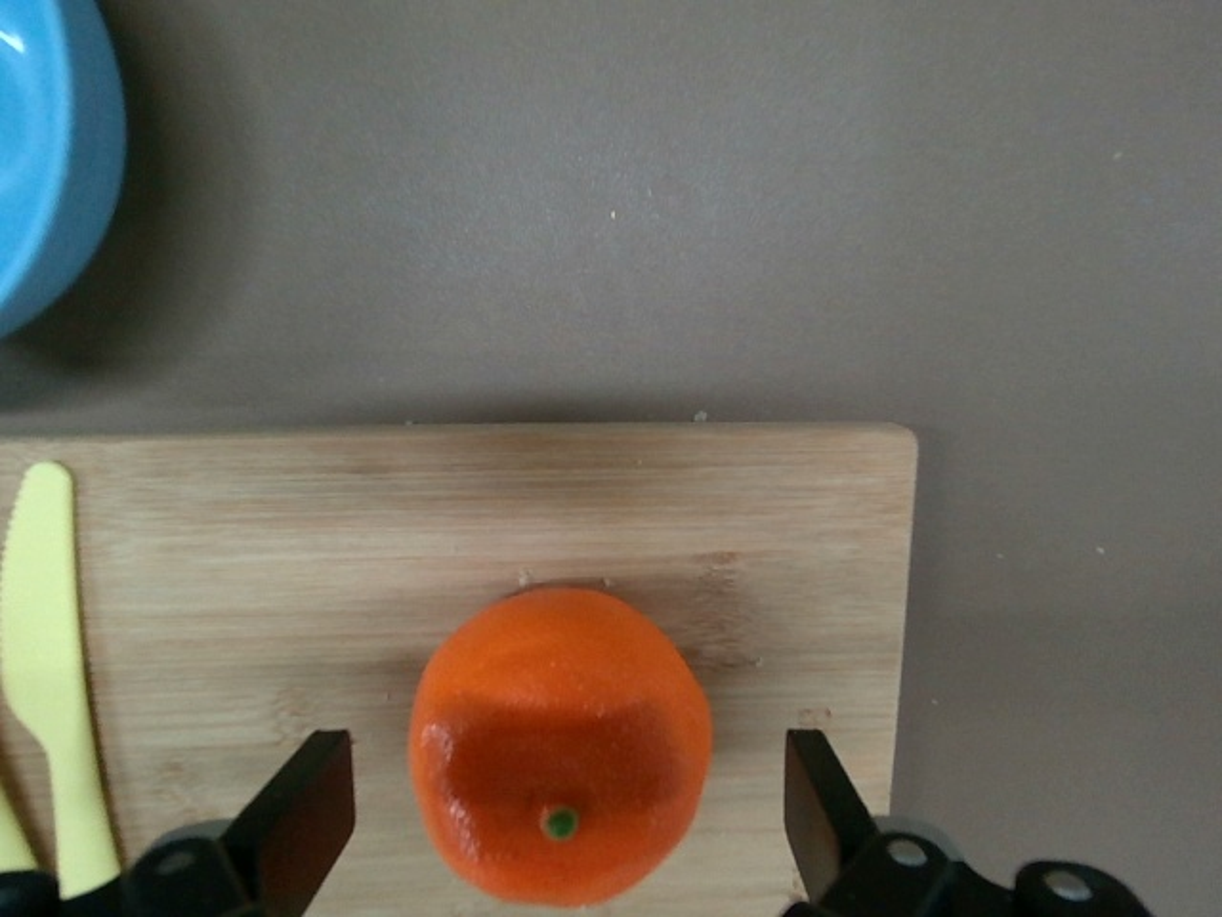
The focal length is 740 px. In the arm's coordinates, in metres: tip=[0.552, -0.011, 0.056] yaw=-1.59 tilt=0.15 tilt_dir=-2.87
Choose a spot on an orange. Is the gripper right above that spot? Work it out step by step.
Orange: pixel (562, 734)
Going straight down, the gripper lands at: (570, 746)
Error right in the image ≈ -0.002 m
Error up in the image ≈ 0.005 m
Image right, in the arm's axes = (cos(yaw), sin(yaw)) = (cos(-1.59), sin(-1.59)) = (-0.019, -1.000)
Image up, in the arm's axes = (-sin(yaw), cos(yaw)) = (1.000, -0.019)
Move = error right * image right + error up * image up = -0.002 * (-0.019, -1.000) + 0.005 * (1.000, -0.019) = (0.005, 0.002) m
Goal = tip + move = (0.552, -0.011) + (0.005, 0.002) = (0.557, -0.009) m
Length of the move = sqrt(0.005^2 + 0.002^2) = 0.005 m
Lined up (within 0.02 m)? 0.005 < 0.02, so yes
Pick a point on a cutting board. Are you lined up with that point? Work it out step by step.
Cutting board: pixel (277, 577)
Going straight down, the gripper lands at: (570, 746)
Error right in the image ≈ -0.081 m
Error up in the image ≈ 0.023 m
Image right, in the arm's axes = (cos(yaw), sin(yaw)) = (cos(-1.59), sin(-1.59)) = (-0.019, -1.000)
Image up, in the arm's axes = (-sin(yaw), cos(yaw)) = (1.000, -0.019)
Move = error right * image right + error up * image up = -0.081 * (-0.019, -1.000) + 0.023 * (1.000, -0.019) = (0.025, 0.081) m
Goal = tip + move = (0.552, -0.011) + (0.025, 0.081) = (0.577, 0.070) m
Length of the move = sqrt(0.025^2 + 0.081^2) = 0.085 m
Lined up (within 0.02 m)? 0.085 >= 0.02, so no
